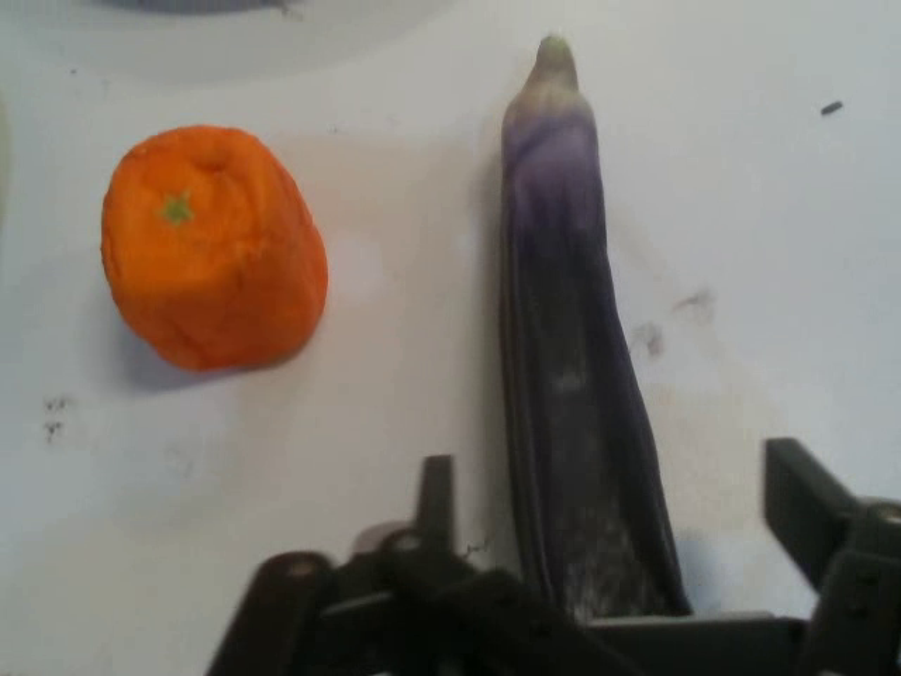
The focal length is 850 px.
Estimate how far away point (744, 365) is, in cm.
25.4
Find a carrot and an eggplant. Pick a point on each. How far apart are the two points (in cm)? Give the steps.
Carrot: pixel (213, 247), depth ≈ 22.0 cm
Eggplant: pixel (577, 352), depth ≈ 23.6 cm
Gap in the image plane ≈ 10.0 cm
Depth gap = 23.6 - 22.0 = 1.6 cm
Total distance = sqrt(gap in the image plane^2 + depth gap^2) = sqrt(10.0^2 + 1.6^2) = 10.1 cm
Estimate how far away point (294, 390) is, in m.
0.25
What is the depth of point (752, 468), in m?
0.24
